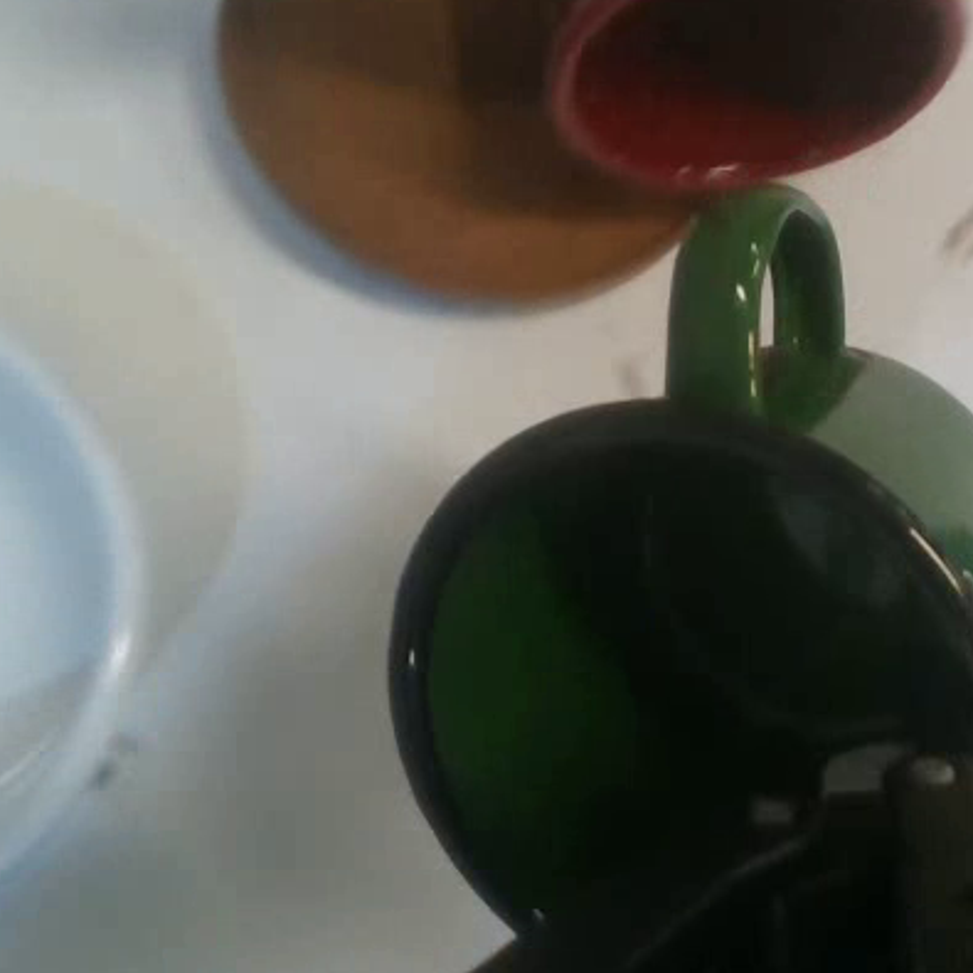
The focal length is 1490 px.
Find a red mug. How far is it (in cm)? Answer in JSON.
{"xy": [747, 20], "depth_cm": 39.9}
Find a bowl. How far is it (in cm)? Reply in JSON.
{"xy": [8, 597], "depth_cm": 38.5}
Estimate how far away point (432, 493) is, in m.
0.406
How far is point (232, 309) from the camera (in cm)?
41.1
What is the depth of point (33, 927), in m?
0.371
